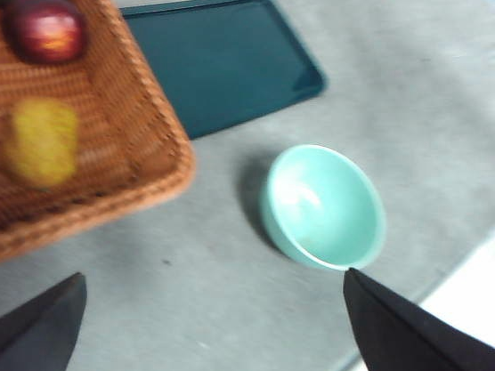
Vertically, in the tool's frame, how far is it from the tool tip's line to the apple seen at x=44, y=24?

In the eye-in-hand camera, the up/down gap between the gripper's aim and the apple seen at x=44, y=24 is 7.7 cm up.

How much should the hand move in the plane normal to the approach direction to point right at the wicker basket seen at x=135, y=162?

The alignment correction needed for the wicker basket seen at x=135, y=162 in the gripper's frame is 7.2 cm to the left and 3.5 cm down.

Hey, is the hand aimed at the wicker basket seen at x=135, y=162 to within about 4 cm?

no

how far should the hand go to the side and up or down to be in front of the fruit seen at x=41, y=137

Depth aside, aligning with the fruit seen at x=41, y=137 needs a move of 12.4 cm to the left and 0.3 cm up.

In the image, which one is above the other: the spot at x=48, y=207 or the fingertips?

The spot at x=48, y=207 appears above the fingertips in the image.

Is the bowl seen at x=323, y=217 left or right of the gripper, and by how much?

The lateral shift required before the jaws line up with the bowl seen at x=323, y=217 is 11.2 cm to the right.

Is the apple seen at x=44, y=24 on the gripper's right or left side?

The apple seen at x=44, y=24 is positioned to the gripper's left.

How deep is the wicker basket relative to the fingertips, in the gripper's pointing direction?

Along the tool axis, the wicker basket sits beyond the tool tip by 23.4 cm.

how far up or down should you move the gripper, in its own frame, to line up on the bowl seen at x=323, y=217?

The up/down move of the end effector in its own frame that lines it up with the bowl seen at x=323, y=217 is 11.2 cm down.

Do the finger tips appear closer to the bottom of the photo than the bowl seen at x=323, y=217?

Yes.

